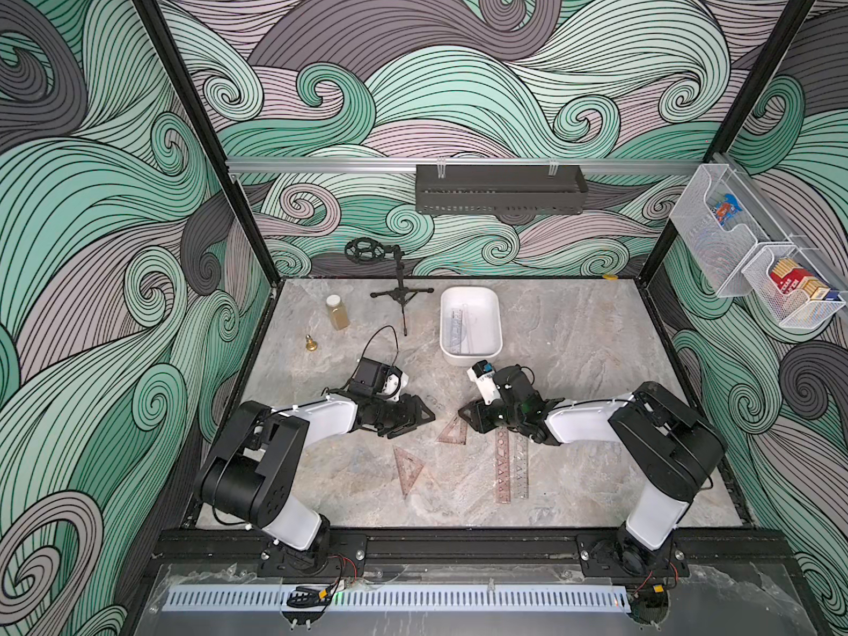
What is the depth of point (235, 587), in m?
0.723
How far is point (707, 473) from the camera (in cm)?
47.5
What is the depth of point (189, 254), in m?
0.870
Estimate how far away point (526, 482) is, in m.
0.841
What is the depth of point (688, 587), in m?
0.721
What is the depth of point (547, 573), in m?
0.730
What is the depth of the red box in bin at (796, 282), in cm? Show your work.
Edge pixels: (774, 265), (817, 299)
Physical size ~ 8.8 cm
Size in the image = sqrt((817 - 774)**2 + (299 - 265)**2) = 55 px
Focal length ~ 390 px
Distance = focal length * physical size / size in the image = 390 * 8.8 / 55 = 62.4 cm
